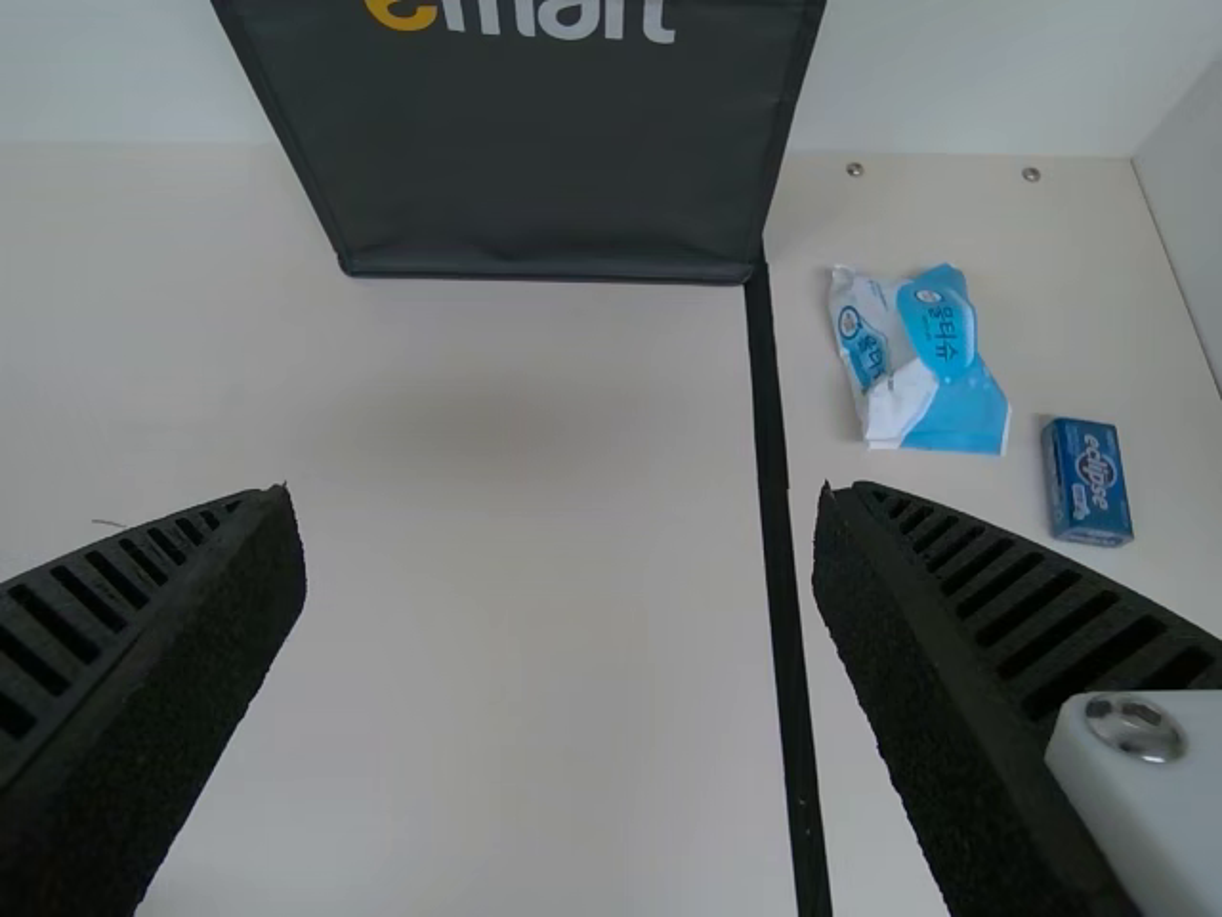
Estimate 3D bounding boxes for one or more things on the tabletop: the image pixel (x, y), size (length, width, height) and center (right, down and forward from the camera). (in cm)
blue and white packet: [919, 379], [13.8, 8.6, 6.7], [19.2, -6.8, 47.6] cm
blue gum pack: [1085, 472], [7.9, 4.4, 2.0], [29.4, 1.7, 46.4] cm

